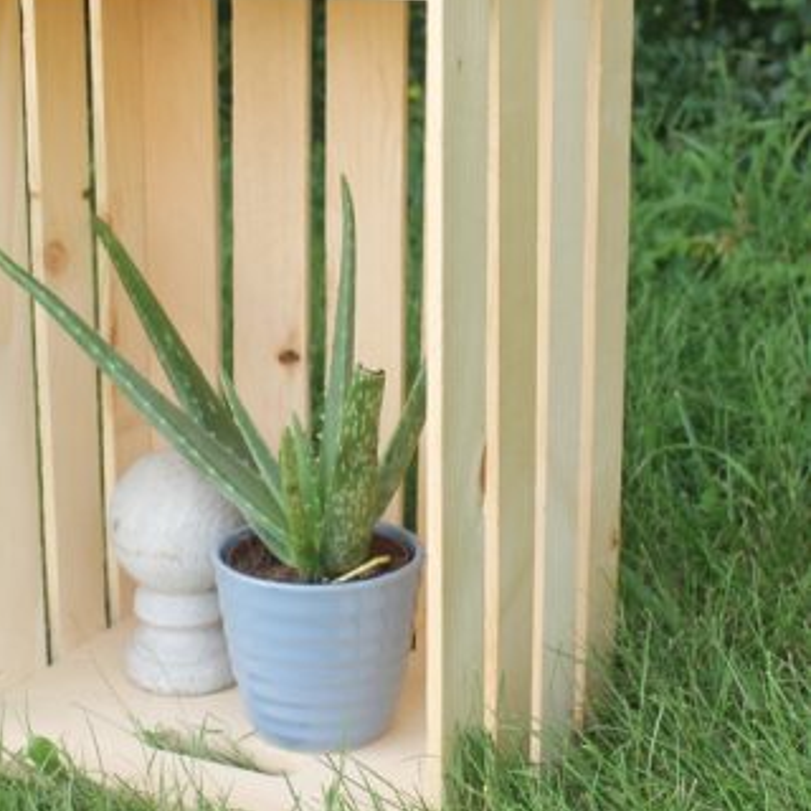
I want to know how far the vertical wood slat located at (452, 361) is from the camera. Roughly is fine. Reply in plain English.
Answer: The photo places the vertical wood slat located at (452, 361) at a depth of 1.5 metres.
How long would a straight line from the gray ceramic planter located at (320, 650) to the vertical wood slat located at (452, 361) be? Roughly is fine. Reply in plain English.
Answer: The straight-line distance between the gray ceramic planter located at (320, 650) and the vertical wood slat located at (452, 361) is 0.2 metres.
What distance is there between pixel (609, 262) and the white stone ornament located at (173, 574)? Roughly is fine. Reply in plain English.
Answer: The straight-line distance between pixel (609, 262) and the white stone ornament located at (173, 574) is 0.3 metres.
